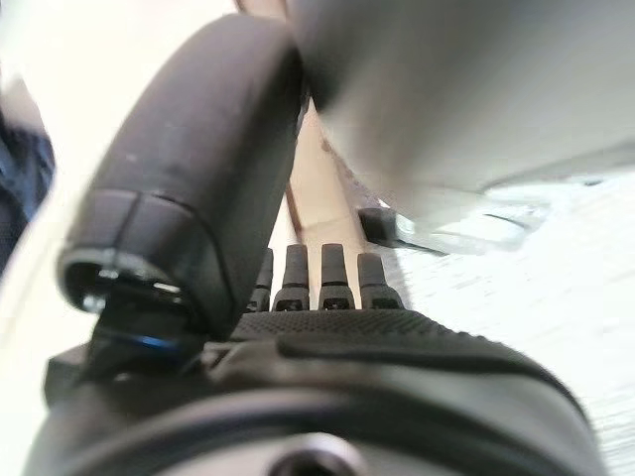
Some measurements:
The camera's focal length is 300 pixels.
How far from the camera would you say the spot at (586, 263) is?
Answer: 482 millimetres
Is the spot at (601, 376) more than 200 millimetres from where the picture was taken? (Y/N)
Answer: Y
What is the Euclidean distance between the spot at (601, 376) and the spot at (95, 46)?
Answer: 865 millimetres
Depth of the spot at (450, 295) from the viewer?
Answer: 548 millimetres
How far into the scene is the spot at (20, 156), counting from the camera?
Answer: 272 millimetres
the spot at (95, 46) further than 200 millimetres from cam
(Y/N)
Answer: Y
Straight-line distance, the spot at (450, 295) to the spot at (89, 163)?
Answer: 581 millimetres
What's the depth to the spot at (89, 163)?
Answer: 308 millimetres
